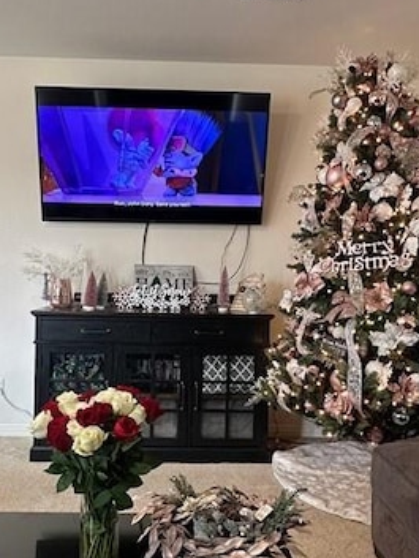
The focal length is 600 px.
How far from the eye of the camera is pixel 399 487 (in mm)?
2177

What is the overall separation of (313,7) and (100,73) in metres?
1.55

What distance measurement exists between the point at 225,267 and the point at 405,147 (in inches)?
59.0

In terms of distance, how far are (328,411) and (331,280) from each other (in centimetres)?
68

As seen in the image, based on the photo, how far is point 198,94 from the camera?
390 centimetres

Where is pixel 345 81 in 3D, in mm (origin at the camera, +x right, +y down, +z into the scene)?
(721, -1058, 3257)

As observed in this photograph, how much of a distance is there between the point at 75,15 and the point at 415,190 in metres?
2.10

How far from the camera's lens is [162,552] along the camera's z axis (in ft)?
5.08

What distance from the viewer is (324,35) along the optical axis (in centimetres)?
365

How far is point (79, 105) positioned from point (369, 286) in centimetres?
215

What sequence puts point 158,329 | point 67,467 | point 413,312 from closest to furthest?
point 67,467, point 413,312, point 158,329

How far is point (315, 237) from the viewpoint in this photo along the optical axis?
11.0 ft

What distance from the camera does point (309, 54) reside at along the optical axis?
157 inches

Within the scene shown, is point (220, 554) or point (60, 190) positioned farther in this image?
point (60, 190)

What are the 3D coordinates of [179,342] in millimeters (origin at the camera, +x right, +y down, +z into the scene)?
(-193, 392, 3747)

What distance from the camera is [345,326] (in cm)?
317

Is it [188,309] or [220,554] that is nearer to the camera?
[220,554]

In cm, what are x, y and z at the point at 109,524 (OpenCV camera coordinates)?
(-25, 61, 149)

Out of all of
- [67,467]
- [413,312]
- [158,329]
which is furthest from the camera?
[158,329]

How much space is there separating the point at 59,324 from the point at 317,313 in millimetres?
1569

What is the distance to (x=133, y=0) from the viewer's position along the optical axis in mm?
3217

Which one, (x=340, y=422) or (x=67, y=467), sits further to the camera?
(x=340, y=422)

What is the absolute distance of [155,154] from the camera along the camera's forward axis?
3.96 metres
